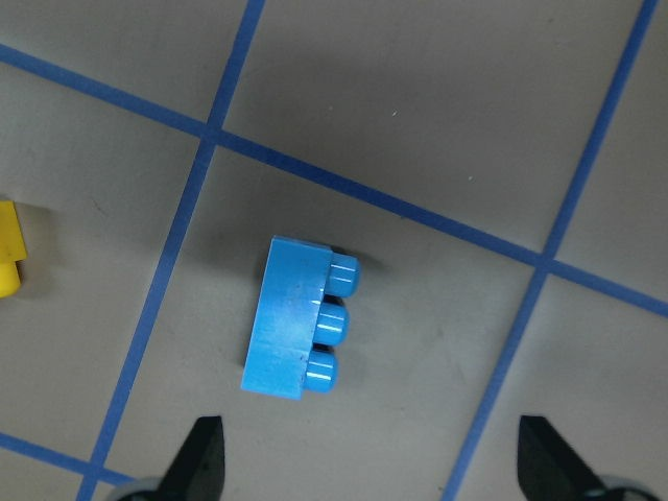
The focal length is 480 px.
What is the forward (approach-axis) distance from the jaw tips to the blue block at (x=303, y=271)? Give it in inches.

5.2 in.

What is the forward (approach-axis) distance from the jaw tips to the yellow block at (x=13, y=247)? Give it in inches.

5.4 in.

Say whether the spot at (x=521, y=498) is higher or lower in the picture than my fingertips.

Lower.

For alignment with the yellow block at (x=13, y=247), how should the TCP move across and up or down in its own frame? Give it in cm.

21.0 cm to the left, then 4.5 cm up.

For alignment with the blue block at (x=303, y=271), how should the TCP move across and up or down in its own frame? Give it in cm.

3.3 cm to the left, then 3.1 cm up.

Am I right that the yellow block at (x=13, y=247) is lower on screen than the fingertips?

No.

